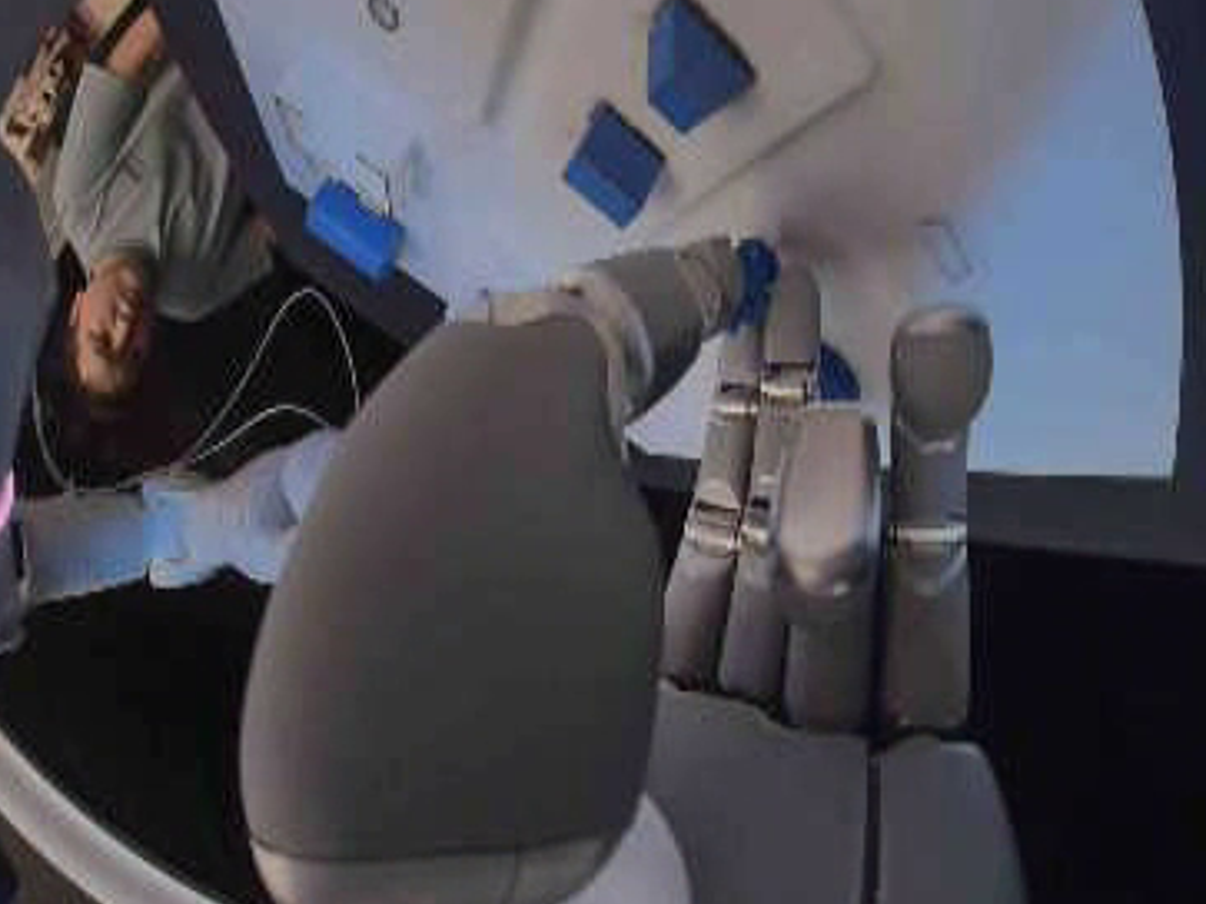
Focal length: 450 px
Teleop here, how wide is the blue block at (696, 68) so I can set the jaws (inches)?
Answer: 0.7 in
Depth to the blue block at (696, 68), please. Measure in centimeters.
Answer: 7.5 cm
